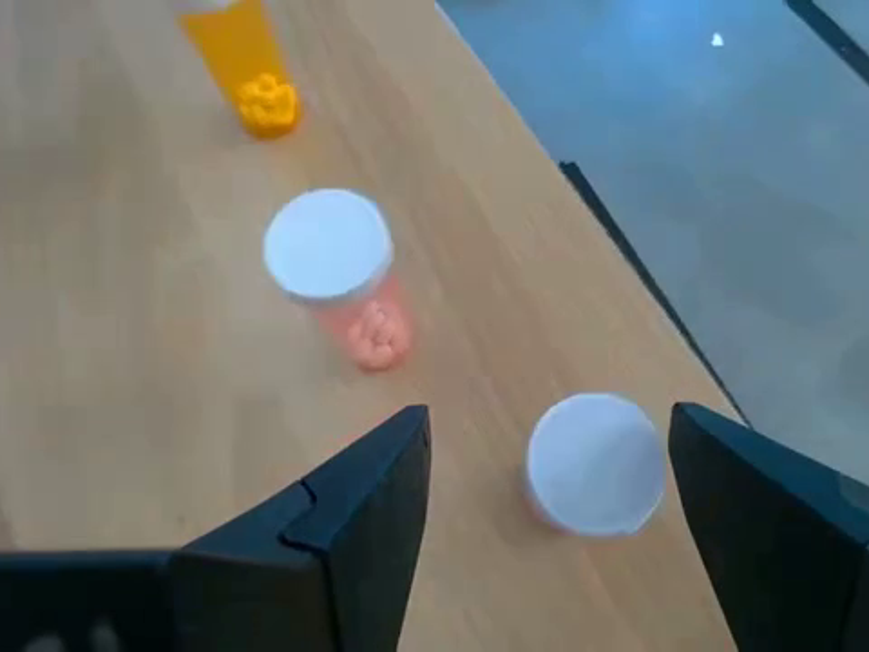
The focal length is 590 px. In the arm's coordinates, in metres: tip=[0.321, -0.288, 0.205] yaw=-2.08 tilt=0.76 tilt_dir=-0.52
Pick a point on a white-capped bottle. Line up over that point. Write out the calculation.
White-capped bottle: pixel (596, 464)
Spot straight below the gripper: (560, 429)
Offset right in the image ≈ 0.007 m
Offset up in the image ≈ -0.006 m
Image right, in the arm's axes = (cos(yaw), sin(yaw)) = (cos(-2.08), sin(-2.08)) = (-0.487, -0.873)
Image up, in the arm's axes = (-sin(yaw), cos(yaw)) = (0.873, -0.487)
Move = offset right × image right + offset up × image up = 0.007 × (-0.487, -0.873) + (-0.006) × (0.873, -0.487) = (-0.009, -0.003) m
New position = tip + move = (0.321, -0.288) + (-0.009, -0.003) = (0.312, -0.291) m
Distance to move = √((-0.009)² + (-0.003)²) = 0.009 m
Lined up already (within 0.02 m)? 0.009 < 0.02, so yes
